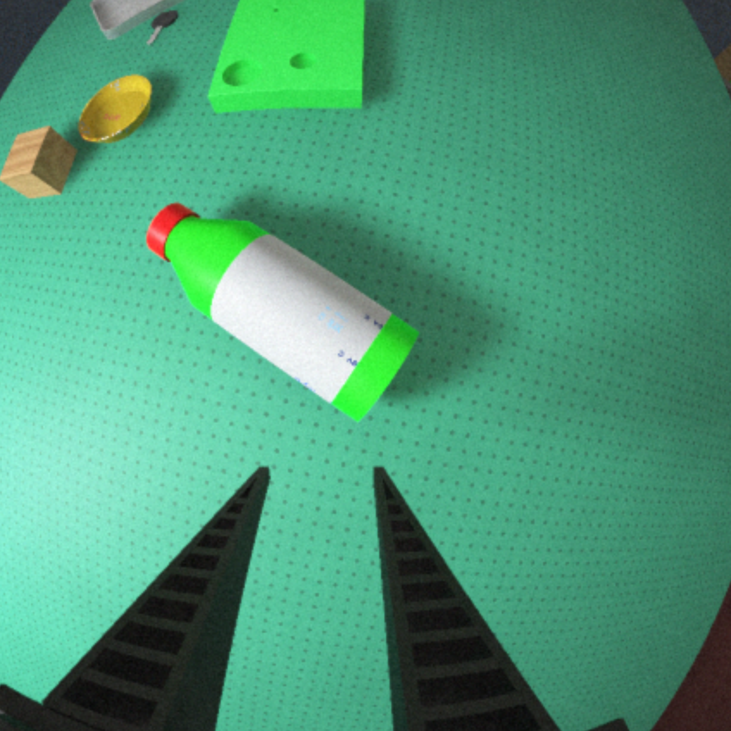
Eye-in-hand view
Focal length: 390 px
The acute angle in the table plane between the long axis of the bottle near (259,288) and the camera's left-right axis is 34 deg.
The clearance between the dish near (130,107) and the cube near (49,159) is 12mm.
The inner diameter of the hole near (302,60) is 18mm.
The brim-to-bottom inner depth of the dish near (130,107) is 12mm.
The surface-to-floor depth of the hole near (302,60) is 6mm.
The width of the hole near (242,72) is 27mm.
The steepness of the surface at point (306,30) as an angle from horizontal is 0 deg.
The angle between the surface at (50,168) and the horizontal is 90 deg.
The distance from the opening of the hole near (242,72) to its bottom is 8mm.
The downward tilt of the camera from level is 86 deg.
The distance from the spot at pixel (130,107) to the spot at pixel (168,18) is 115mm.
